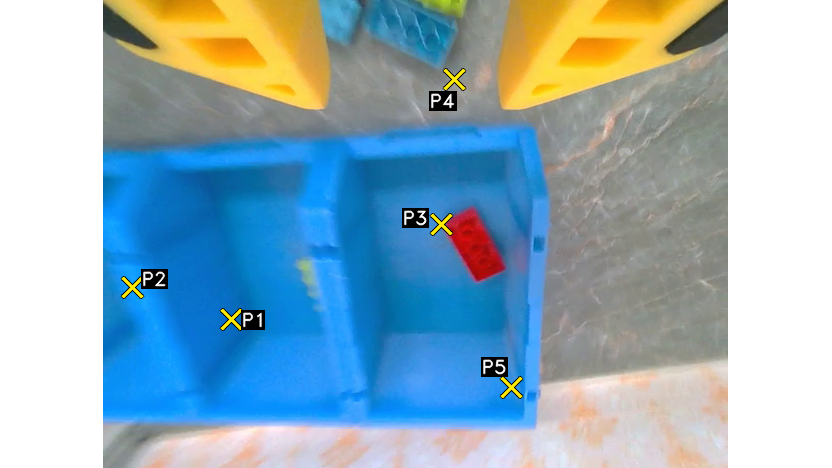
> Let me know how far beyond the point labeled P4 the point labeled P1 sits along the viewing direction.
roughly 7.3 centimetres
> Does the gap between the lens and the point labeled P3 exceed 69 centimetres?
no
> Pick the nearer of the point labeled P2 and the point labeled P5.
the point labeled P2
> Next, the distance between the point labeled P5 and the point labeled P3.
roughly 16.1 centimetres
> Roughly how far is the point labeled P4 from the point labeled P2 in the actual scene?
roughly 30.2 centimetres
